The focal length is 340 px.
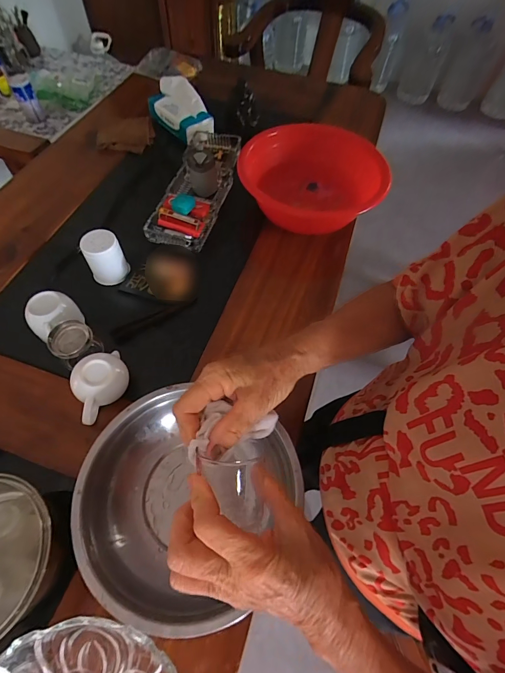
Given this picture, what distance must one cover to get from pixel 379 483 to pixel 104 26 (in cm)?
215.4

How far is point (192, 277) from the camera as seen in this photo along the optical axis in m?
0.62

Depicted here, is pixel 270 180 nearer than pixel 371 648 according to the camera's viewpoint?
No

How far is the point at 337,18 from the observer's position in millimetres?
1327

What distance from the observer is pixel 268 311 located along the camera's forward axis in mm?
627

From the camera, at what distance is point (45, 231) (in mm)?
715

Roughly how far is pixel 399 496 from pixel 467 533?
0.07 meters

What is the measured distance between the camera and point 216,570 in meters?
0.22

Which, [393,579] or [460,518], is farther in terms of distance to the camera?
[393,579]

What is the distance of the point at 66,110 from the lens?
3.864 feet

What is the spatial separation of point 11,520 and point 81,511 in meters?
0.07

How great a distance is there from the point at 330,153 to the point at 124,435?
686mm

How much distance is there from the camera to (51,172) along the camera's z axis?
755 millimetres

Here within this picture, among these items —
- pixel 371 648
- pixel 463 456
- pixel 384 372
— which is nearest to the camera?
pixel 371 648

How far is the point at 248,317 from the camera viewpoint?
61.1cm

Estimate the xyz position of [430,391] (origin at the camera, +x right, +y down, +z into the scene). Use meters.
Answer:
(0.147, 0.045, 0.279)

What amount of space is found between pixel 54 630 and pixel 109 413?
253mm

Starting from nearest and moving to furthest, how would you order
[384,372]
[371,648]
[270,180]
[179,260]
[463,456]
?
[371,648], [463,456], [384,372], [179,260], [270,180]

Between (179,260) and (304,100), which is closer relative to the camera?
(179,260)

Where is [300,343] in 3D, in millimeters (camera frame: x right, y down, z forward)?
(43, 6, 305)

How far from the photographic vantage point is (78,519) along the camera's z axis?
14.98 inches

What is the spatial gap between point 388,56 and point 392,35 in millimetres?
109

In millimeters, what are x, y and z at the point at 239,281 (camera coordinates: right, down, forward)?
(-25, -105, 649)
